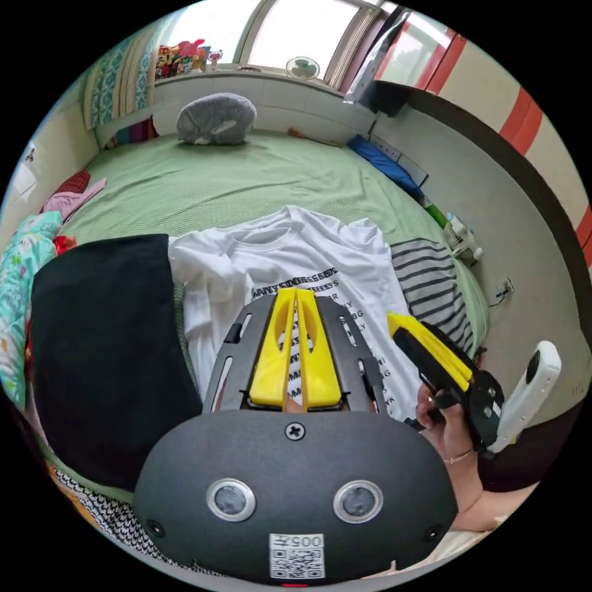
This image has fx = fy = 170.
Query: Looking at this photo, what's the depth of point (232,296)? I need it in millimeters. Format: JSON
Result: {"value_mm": 349}
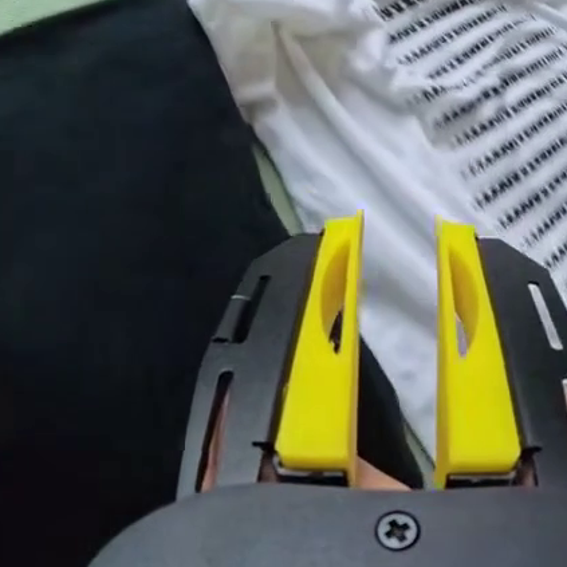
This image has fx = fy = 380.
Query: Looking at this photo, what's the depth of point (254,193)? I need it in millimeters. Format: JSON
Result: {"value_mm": 269}
